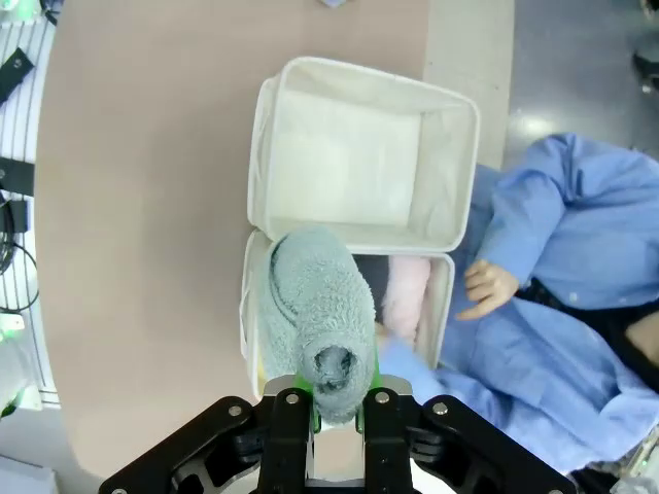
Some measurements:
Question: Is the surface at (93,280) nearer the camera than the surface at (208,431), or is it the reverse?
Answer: surface at (208,431)

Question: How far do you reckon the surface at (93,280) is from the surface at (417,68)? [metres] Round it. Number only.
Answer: 0.62

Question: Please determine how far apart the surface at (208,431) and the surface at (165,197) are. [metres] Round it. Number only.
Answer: 0.47

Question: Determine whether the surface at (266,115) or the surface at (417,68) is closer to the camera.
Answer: surface at (266,115)

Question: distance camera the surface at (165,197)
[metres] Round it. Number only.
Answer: 0.49

